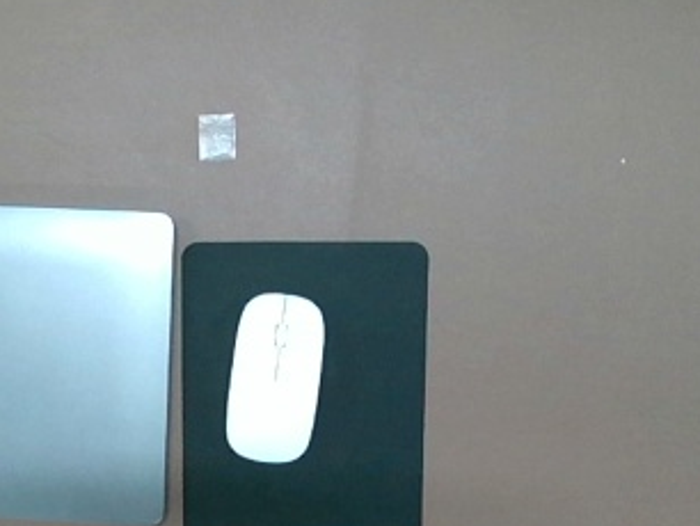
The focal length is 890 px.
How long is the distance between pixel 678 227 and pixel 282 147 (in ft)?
0.87

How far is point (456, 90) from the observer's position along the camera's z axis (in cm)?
61.0

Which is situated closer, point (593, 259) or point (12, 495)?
point (12, 495)

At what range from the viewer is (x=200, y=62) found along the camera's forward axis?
594mm

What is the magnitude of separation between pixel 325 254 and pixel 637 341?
216 millimetres

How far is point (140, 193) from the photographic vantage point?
58.7 centimetres

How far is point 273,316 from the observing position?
1.947ft

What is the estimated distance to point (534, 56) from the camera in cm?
61.6

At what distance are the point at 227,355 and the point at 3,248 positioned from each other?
165 mm

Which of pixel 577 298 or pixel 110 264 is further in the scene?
pixel 577 298

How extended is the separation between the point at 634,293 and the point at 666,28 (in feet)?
0.56

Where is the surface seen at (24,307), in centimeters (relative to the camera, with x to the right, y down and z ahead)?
(-21.6, 2.8, 56.7)

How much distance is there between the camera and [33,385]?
566mm

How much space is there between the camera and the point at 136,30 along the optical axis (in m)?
0.59

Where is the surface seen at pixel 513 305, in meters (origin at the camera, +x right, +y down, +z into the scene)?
(0.107, 0.030, 0.612)

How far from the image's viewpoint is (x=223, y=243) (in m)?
0.59

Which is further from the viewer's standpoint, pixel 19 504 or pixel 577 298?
pixel 577 298

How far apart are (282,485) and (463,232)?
20.8 cm

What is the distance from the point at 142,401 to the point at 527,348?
25.9cm

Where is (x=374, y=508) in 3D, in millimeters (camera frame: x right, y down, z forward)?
(17, 168, 598)

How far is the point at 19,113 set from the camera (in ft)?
1.90
